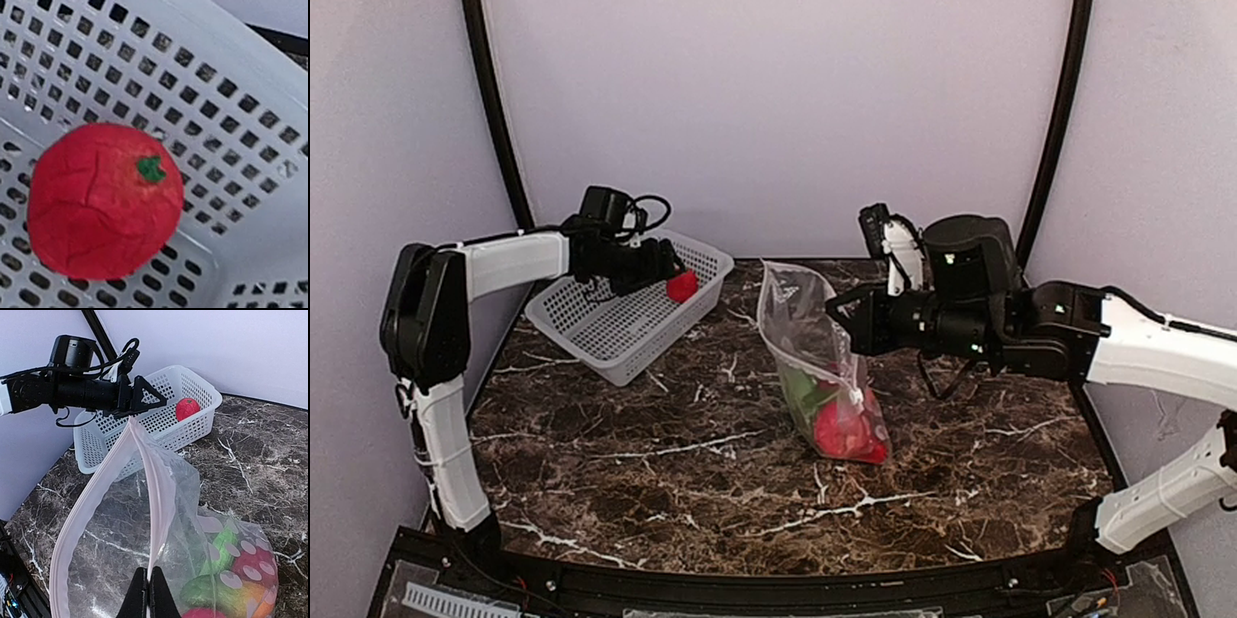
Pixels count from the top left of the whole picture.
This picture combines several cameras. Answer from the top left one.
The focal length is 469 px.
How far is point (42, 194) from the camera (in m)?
0.168
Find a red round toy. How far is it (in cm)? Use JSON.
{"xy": [105, 200], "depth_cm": 16.3}
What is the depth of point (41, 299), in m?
0.204
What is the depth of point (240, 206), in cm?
22.0
